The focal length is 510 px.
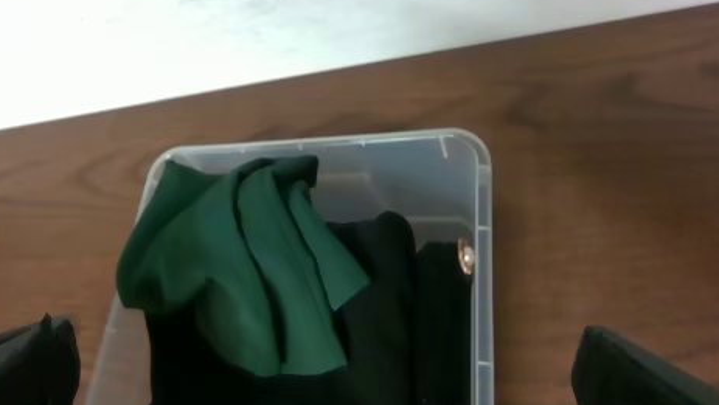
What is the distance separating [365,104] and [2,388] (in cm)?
49.5

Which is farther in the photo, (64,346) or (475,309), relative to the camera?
(475,309)

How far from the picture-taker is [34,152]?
0.668 metres

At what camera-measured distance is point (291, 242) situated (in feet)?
1.045

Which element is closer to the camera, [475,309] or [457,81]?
[475,309]

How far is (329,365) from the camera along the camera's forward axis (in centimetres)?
31.1

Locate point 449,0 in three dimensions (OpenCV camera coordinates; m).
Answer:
(0.085, -0.193, 0.478)

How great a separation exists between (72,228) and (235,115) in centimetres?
24.5

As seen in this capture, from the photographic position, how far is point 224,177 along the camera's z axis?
362 mm

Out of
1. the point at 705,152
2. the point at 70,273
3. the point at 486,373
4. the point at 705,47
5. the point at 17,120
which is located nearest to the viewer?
the point at 486,373

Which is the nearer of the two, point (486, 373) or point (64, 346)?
point (64, 346)

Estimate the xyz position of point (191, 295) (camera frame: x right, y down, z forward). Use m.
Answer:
(-0.114, 0.063, 0.339)

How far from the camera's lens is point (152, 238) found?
37.0 cm

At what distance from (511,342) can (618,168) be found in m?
0.176

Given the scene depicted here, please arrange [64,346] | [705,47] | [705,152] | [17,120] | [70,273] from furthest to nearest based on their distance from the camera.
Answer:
1. [17,120]
2. [70,273]
3. [705,47]
4. [705,152]
5. [64,346]

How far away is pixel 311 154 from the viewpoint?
39.9cm

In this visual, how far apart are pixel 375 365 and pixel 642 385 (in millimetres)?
239

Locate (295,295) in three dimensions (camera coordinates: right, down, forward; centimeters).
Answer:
(-3.9, 5.7, 30.8)

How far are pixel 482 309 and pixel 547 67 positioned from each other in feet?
0.973

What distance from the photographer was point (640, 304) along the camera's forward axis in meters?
0.402

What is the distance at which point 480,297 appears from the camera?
1.021ft

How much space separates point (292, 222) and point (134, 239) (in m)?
0.137

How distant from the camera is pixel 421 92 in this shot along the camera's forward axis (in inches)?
20.90
